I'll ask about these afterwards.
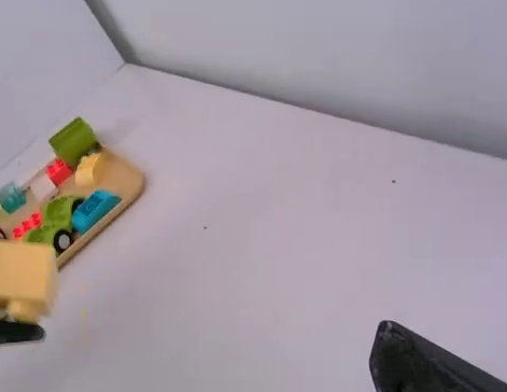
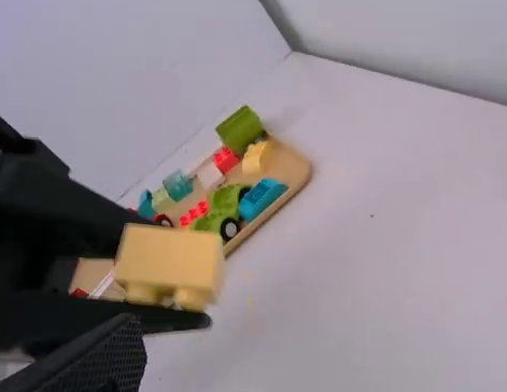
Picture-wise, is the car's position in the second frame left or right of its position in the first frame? right
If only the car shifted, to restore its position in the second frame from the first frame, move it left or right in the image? right
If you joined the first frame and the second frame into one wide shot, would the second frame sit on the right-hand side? no
